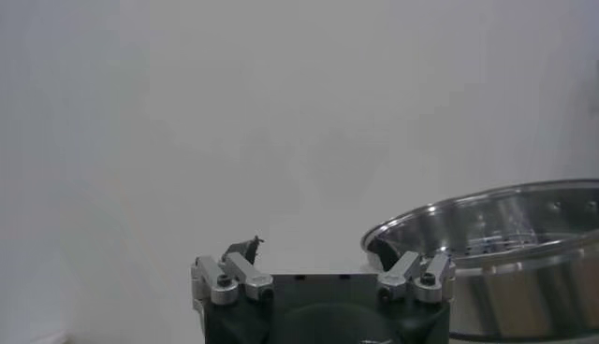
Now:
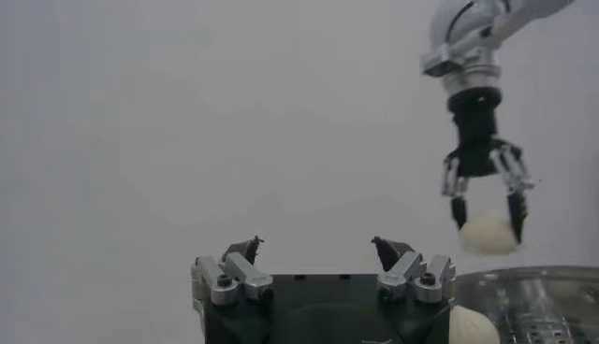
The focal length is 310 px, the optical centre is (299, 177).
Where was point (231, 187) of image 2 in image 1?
[218, 133]
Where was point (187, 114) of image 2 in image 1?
[166, 60]
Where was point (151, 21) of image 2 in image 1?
out of view
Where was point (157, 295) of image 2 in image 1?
[156, 242]
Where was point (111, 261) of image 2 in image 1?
[106, 212]
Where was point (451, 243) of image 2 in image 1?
[435, 179]
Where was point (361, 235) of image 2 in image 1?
[349, 175]
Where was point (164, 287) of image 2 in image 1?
[161, 234]
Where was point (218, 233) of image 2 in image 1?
[209, 179]
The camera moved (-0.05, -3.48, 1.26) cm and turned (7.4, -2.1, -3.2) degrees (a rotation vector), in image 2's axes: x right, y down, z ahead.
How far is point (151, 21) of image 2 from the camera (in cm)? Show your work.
Match in image 1: out of view, so can't triangulate
Depth by eye: about 59.7 cm
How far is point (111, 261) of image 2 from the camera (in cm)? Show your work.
Match in image 1: (106, 212)
Lens distortion: small
With the camera's turn undone = (106, 212) rotated by (-7.4, 2.1, 3.2) degrees = (115, 241)
Disparity in y = 241 - 261 = -20 px
Pixels from centre = 241 - 177 = 64 px
Depth = (focal length * move down - pixels from centre * move ahead) / disparity = (310 * (-3.48) - 64 * 1.26) / (-20) = (-1078.8 - 80.64) / (-20) = -1159.44 / (-20) = 58.0 cm
